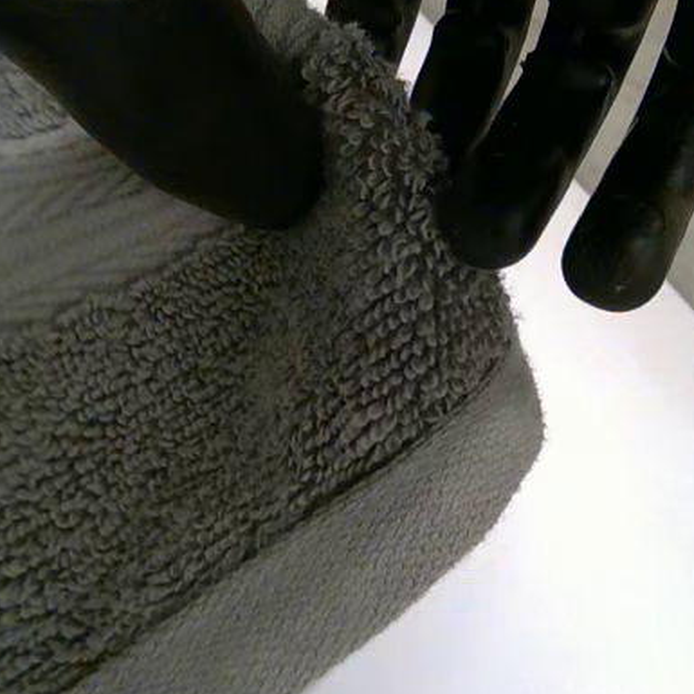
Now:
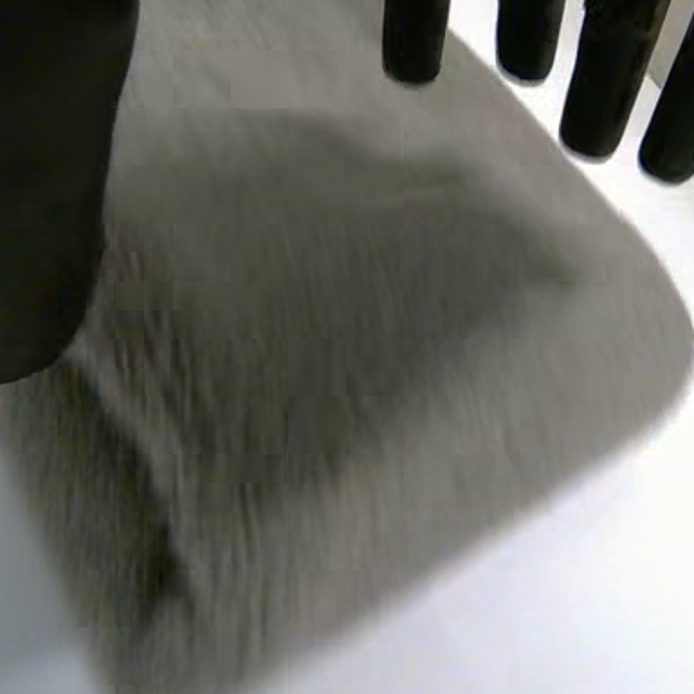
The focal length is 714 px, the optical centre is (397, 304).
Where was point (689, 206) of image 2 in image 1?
out of view
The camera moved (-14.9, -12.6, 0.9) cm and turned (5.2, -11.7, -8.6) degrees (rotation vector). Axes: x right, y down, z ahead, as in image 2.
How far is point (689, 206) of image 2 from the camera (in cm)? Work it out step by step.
Match in image 1: out of view, so can't triangulate
Depth by eye ≈ 52.4 cm
